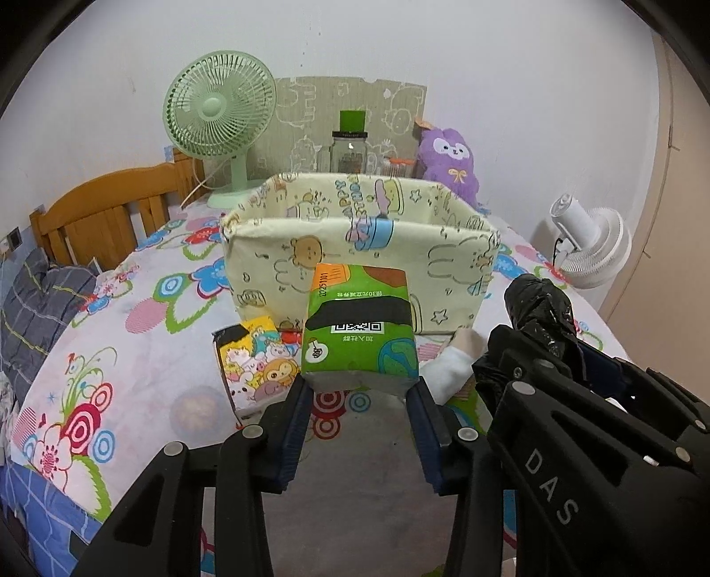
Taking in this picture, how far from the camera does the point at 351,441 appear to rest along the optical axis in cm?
15.4

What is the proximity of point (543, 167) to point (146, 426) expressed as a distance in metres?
1.002

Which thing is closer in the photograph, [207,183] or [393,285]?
[393,285]

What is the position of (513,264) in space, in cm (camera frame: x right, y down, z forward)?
(22.7, -6.6, 34.8)

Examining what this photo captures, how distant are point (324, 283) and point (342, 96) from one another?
0.606 metres

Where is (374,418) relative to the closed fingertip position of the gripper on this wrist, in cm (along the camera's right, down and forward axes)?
(1.1, 3.5, 3.7)

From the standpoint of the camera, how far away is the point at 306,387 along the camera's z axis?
0.108 meters

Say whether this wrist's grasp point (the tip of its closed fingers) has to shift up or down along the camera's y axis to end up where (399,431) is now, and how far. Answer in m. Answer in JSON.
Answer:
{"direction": "down", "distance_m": 0.042}

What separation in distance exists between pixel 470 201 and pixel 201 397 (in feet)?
1.972

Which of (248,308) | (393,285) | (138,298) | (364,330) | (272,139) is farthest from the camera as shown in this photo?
(272,139)

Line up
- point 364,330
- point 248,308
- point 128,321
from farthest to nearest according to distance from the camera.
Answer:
1. point 128,321
2. point 248,308
3. point 364,330

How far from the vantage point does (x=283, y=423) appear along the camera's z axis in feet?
0.264

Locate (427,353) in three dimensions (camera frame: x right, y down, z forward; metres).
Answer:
(0.055, 0.034, 0.212)

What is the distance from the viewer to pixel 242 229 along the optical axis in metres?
0.152

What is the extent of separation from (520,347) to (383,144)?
64.2cm

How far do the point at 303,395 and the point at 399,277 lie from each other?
0.272ft

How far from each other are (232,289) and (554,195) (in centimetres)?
94.8

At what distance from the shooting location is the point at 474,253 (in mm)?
171

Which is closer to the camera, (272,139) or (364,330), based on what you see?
(364,330)

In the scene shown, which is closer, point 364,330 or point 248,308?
point 364,330

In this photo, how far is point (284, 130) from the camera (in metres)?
0.541

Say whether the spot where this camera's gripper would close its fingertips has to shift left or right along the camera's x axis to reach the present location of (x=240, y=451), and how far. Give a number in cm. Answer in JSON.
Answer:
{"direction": "left", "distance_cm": 3.3}

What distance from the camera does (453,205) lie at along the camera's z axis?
0.776 feet

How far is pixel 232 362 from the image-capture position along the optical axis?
0.164 meters

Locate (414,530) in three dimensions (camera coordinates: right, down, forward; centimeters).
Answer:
(3.1, 11.9, 11.0)

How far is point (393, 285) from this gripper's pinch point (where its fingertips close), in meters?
0.053

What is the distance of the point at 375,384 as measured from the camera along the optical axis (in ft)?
0.365
